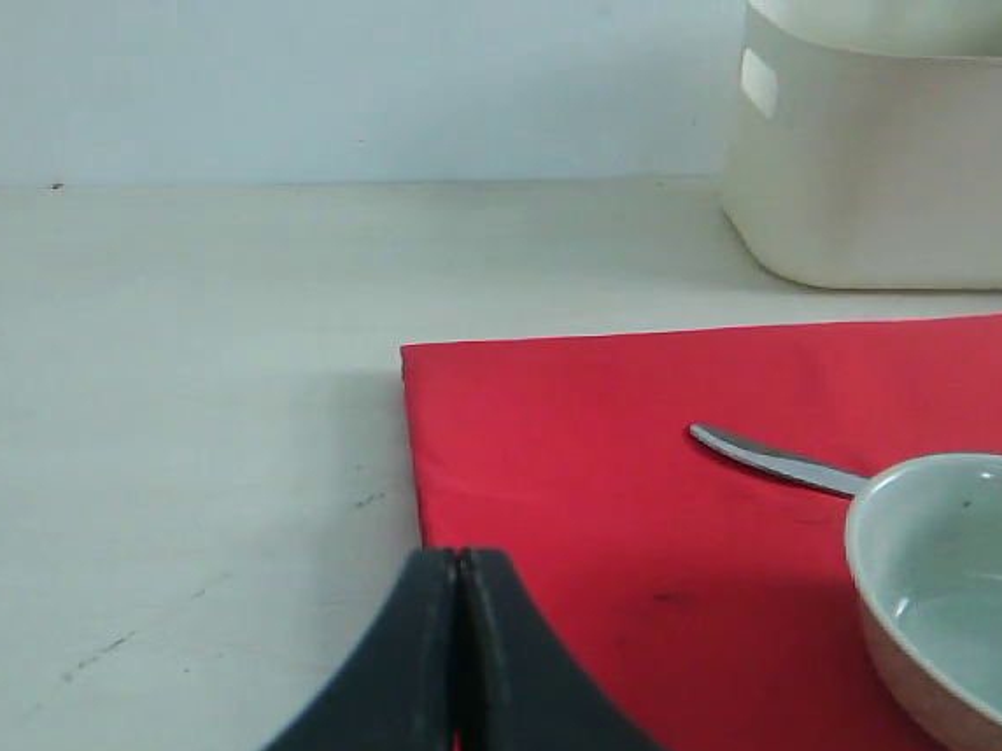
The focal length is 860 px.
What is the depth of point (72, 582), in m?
0.338
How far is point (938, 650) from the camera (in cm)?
29.7
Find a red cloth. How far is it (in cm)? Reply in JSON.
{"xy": [685, 573], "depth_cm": 32.4}
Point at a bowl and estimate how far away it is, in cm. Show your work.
Position in the image: (934, 520)
Opposite edges: (931, 456), (931, 734)
Apparent size = 734 - 456 = 278 px
True size: about 8.9 cm
Distance = focal length * true size / apparent size = 860 * 8.9 / 278 = 27.5 cm
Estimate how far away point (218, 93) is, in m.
0.617
